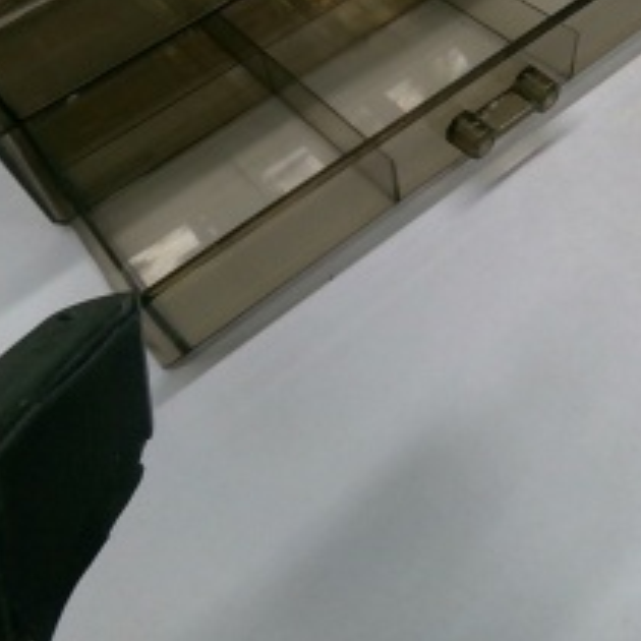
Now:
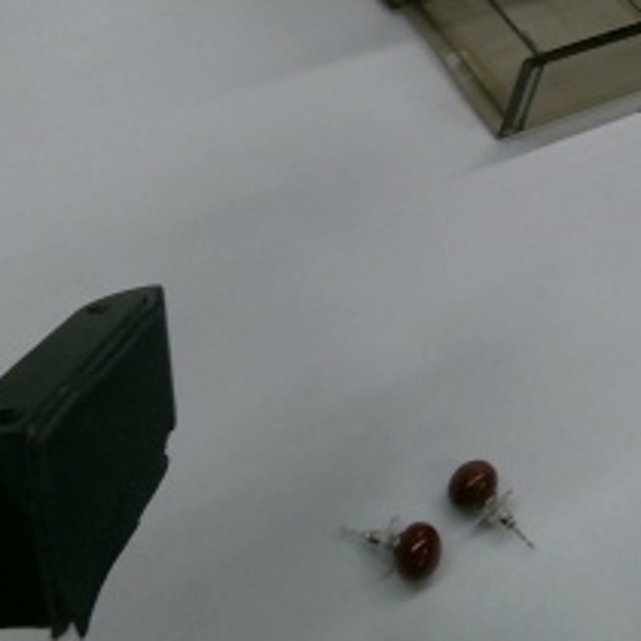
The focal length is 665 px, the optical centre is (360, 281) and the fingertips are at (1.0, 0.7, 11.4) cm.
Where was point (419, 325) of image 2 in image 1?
out of view
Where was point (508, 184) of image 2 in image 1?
[181, 424]
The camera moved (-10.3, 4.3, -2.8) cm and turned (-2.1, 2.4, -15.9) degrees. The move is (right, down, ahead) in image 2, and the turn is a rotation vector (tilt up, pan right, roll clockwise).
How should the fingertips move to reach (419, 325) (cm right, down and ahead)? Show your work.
Same point in image 1: out of view, so can't triangulate
Depth by eye ≈ 16.7 cm
Right of the camera = (x − centre x) × depth / focal length = (419 − 360) × 16.7 / 665 = 1.5 cm
Down from the camera = (y − centre y) × depth / focal length = (325 − 281) × 16.7 / 665 = 1.1 cm
From the fingertips = (right, down, depth) − fingertips = (1.5, 1.1, 16.7) − (1.0, 0.7, 11.4) = (0.5, 0.4, 5.3) cm
Between the fingers? no
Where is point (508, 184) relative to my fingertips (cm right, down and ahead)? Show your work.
Same point in image 1: (181, 424)
Lens distortion: small
Without the rotation = (181, 424) rotated by (2.1, -2.4, 15.9) degrees = (123, 342)
Disparity in x = 123 − 508 = -385 px
Pixels from centre = 123 − 360 = -237 px
Depth = (focal length × move right − pixels from centre × move ahead) / disparity = (665 × (-10.3) − (-237) × (-2.8)) / (-385) = (-6849.5 − 663.6) / (-385) = -7513.1 / (-385) = 19.5 cm
Right of the camera = (x − centre x) × depth / focal length = (508 − 360) × 19.5 / 665 = 4.3 cm
Down from the camera = (y − centre y) × depth / focal length = (184 − 281) × 19.5 / 665 = -2.8 cm
From the fingertips = (right, down, depth) − fingertips = (4.3, -2.8, 19.5) − (1.0, 0.7, 11.4) = (3.3, -3.5, 8.1) cm
Between the fingers? no
